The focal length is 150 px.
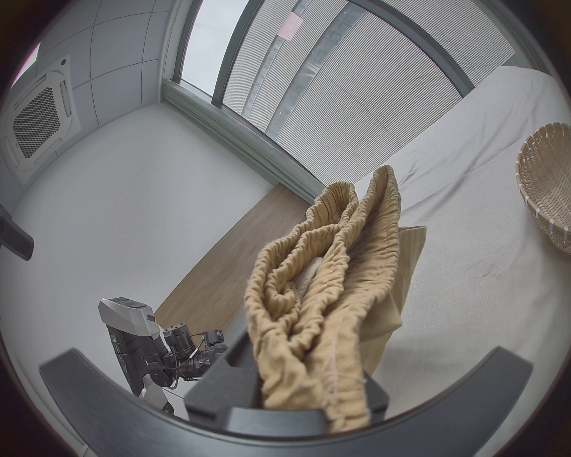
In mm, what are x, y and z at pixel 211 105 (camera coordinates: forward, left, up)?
(1184, 728, 1228)

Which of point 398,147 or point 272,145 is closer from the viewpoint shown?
point 398,147

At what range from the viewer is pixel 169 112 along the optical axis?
1.265 metres

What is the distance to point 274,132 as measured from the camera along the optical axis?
1316 millimetres

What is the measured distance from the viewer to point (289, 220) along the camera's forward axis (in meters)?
1.331

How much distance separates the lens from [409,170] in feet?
1.778

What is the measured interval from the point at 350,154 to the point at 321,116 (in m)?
0.376

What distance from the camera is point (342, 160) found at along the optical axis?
115.6 cm

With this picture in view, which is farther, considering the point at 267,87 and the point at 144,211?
the point at 267,87

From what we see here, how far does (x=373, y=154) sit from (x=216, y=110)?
1463mm

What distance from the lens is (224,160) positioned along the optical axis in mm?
1388

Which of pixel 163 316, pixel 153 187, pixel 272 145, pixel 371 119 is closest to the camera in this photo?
pixel 163 316

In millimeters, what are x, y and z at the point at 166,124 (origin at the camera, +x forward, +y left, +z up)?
(1196, 1282, 1132)

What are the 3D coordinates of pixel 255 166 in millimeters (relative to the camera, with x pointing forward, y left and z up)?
(1460, 291, 621)

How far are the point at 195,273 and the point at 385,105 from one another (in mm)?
1657

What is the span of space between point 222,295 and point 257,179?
1.107m

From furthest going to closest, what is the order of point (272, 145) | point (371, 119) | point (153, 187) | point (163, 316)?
point (272, 145)
point (153, 187)
point (371, 119)
point (163, 316)

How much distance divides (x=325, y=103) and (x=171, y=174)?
1.359m

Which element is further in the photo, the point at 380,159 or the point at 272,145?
the point at 272,145

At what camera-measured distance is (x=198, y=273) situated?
2.863 ft

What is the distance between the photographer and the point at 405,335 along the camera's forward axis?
20.6 cm

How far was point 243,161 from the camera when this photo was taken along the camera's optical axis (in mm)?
1480

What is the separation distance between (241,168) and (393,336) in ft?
5.291
